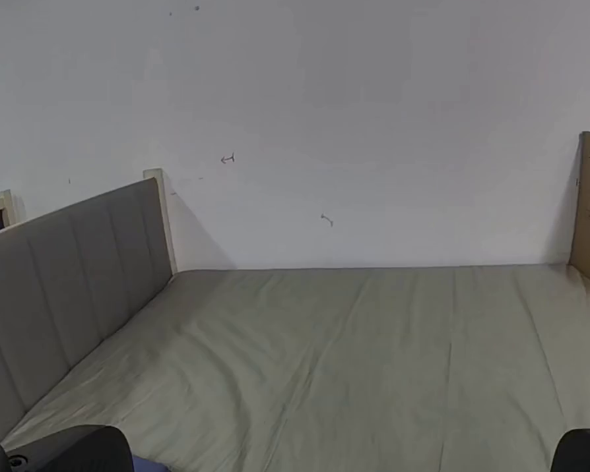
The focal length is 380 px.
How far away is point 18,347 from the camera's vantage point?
2.050 feet

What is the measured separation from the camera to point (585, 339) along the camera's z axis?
0.691 m

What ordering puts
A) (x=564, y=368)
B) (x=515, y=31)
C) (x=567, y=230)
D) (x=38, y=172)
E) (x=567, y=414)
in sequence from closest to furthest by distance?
(x=567, y=414), (x=564, y=368), (x=515, y=31), (x=567, y=230), (x=38, y=172)

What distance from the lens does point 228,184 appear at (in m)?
1.301

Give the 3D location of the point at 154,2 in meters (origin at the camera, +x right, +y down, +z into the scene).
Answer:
(-0.535, -0.843, 1.151)

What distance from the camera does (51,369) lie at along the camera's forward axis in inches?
27.94

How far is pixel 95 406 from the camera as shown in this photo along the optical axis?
0.647 meters

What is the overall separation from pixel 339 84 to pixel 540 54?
0.705m

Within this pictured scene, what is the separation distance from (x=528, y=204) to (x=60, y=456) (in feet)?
4.589

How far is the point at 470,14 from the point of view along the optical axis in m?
0.999

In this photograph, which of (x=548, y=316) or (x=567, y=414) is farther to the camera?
(x=548, y=316)

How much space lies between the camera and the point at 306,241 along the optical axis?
4.317 ft

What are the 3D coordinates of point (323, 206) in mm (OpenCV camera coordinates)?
(97, -102, 1271)

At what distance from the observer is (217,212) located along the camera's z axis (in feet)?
4.391

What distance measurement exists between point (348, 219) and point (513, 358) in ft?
2.383

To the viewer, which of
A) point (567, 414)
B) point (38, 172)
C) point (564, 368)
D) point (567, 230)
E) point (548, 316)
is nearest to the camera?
point (567, 414)

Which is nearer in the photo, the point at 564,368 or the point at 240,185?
the point at 564,368

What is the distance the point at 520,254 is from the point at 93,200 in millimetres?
1404

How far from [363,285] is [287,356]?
0.415 meters

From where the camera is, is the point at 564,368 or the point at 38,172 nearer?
the point at 564,368

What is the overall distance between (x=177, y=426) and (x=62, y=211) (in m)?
0.580

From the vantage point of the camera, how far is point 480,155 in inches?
44.53

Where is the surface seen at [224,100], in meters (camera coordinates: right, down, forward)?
(-0.246, -0.459, 1.219)
